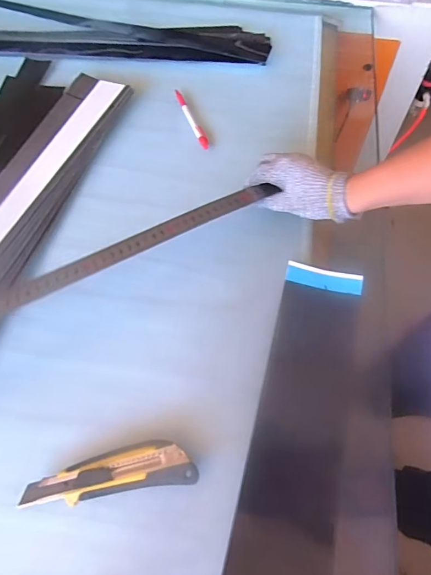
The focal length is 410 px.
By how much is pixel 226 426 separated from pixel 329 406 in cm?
62.9

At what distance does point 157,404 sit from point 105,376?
2.84 inches

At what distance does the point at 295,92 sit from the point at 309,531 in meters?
0.985

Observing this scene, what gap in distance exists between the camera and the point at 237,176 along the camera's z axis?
599 mm

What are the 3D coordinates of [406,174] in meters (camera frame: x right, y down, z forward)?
(0.197, -0.117, 0.399)

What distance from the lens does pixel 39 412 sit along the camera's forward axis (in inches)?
20.06

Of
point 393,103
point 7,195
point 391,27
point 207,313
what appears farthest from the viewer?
point 393,103

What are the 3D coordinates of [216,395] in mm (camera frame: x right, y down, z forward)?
(3, 117, 492)

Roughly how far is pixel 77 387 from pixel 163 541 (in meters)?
0.181

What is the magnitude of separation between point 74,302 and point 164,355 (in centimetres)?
13.7

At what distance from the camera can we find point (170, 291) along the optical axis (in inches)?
21.32

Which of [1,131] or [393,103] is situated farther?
[393,103]

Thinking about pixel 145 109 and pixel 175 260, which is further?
pixel 145 109

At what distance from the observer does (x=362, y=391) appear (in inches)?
40.51

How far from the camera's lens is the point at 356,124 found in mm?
1193

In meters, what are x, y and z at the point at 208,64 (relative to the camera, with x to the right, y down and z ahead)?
(-0.012, -0.388, 0.675)

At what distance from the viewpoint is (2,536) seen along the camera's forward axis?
0.473 meters

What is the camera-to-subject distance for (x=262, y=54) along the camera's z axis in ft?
2.193

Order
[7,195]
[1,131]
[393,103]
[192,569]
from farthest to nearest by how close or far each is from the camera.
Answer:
[393,103] → [1,131] → [7,195] → [192,569]

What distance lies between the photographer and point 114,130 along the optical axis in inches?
25.07

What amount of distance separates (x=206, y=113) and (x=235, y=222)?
8.53 inches

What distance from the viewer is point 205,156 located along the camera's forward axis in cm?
62.1

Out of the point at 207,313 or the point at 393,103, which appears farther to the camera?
the point at 393,103
